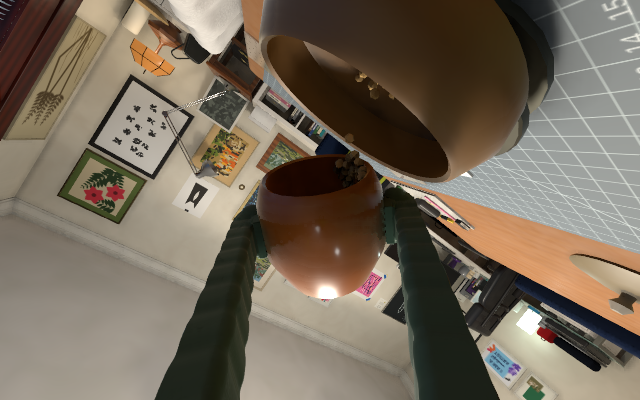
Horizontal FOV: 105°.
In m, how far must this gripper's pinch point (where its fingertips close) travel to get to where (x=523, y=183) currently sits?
0.33

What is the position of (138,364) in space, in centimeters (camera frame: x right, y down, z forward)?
(-118.7, 107.6, 161.5)

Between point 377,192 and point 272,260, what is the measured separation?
9.9cm

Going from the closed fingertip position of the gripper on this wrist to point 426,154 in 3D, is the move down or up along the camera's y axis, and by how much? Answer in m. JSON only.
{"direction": "up", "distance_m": 0.063}

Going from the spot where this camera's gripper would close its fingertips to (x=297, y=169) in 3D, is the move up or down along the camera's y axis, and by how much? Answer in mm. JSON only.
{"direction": "up", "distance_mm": 46}

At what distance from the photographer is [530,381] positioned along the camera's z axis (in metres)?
2.51

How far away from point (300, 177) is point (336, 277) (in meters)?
0.11

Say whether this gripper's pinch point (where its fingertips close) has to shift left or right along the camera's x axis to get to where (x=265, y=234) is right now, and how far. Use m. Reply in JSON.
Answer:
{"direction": "left", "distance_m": 0.046}

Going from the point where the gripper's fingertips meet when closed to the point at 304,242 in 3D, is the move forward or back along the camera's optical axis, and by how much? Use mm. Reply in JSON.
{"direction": "back", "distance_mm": 64}

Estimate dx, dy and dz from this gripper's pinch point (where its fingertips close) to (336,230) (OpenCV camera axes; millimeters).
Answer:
(7, 4, -68)

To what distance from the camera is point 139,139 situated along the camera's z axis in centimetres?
215.4

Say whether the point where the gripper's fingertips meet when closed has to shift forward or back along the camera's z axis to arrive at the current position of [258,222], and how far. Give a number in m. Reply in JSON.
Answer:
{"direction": "back", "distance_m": 0.037}

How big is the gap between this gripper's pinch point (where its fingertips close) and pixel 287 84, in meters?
0.13

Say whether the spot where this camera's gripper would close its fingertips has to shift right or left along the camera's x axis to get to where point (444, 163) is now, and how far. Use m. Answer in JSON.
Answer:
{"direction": "right", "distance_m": 0.107}

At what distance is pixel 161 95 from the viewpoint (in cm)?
211.1

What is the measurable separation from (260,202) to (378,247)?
98mm

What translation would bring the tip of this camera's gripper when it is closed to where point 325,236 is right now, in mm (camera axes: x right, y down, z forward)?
(0, 8, -67)

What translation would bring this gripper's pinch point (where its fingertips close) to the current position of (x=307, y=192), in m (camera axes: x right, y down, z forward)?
(-0.017, -0.024, 0.027)

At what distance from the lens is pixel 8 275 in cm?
160.4

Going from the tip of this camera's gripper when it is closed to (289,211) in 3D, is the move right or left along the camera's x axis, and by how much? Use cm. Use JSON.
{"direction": "left", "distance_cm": 2.4}
